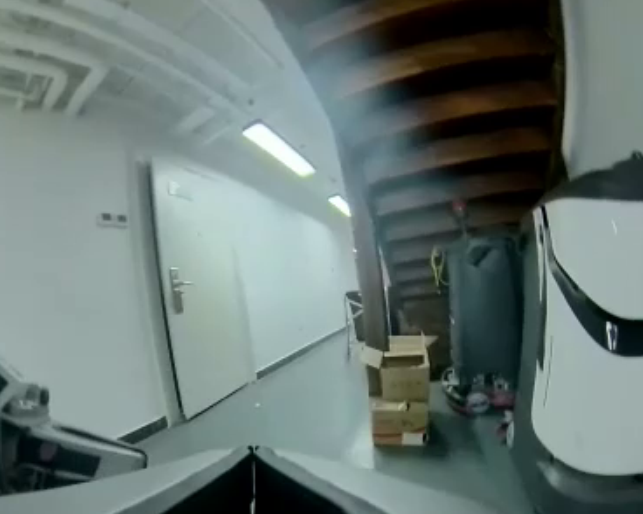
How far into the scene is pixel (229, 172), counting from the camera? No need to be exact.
259 centimetres
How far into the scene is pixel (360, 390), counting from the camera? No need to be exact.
194 centimetres
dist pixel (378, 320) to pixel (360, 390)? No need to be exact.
61 centimetres
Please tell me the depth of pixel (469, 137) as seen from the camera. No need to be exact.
150 centimetres
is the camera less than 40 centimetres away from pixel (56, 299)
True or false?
false
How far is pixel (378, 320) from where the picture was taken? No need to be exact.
184 centimetres
